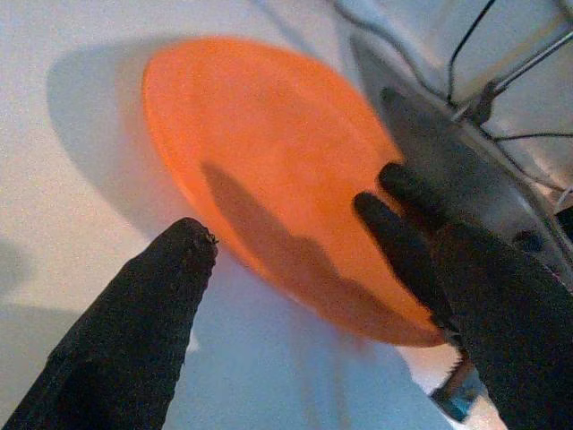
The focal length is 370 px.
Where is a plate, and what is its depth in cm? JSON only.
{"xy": [269, 153], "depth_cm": 21.7}
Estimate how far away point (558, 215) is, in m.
0.707
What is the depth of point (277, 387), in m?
0.146
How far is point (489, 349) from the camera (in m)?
0.074
